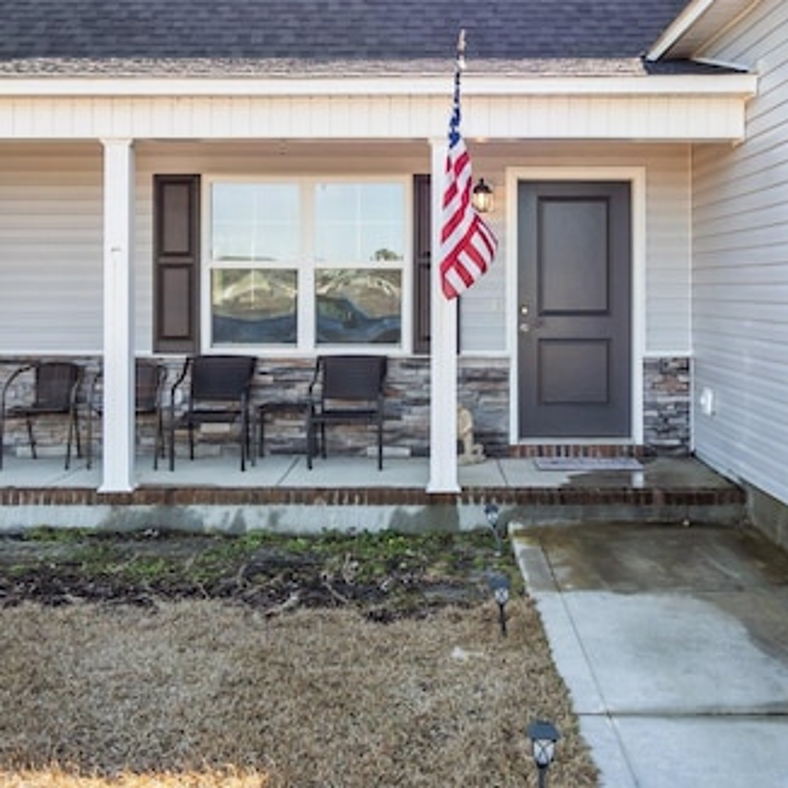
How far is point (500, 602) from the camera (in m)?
4.035
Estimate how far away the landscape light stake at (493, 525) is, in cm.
577.1
